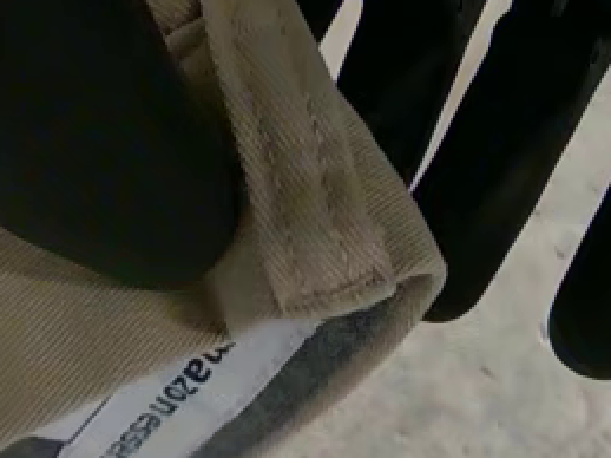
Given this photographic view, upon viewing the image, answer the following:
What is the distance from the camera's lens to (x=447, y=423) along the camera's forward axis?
634 millimetres

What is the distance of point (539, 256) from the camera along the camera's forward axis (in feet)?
2.167

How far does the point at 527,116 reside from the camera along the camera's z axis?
13.5 centimetres

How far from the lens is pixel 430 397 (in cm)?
64.4

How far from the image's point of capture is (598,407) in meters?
0.613

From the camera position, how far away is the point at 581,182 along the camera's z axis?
0.672 m

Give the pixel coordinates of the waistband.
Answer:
[281,147]

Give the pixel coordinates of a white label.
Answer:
[149, 426]

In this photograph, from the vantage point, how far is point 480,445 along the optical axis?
0.624 m

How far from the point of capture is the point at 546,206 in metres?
0.673
